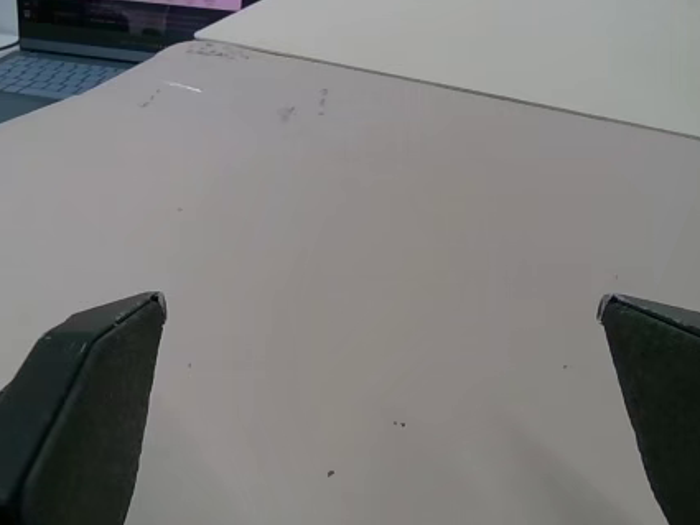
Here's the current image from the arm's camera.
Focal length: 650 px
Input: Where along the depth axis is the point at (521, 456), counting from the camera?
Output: Approximately 0.133 meters
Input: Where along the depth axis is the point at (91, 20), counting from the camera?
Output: Approximately 0.751 meters
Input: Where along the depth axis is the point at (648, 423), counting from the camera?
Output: Approximately 0.091 meters
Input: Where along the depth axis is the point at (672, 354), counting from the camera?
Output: Approximately 0.084 meters
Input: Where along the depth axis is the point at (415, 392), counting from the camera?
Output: Approximately 0.150 meters
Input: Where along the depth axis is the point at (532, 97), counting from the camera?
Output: Approximately 0.313 meters
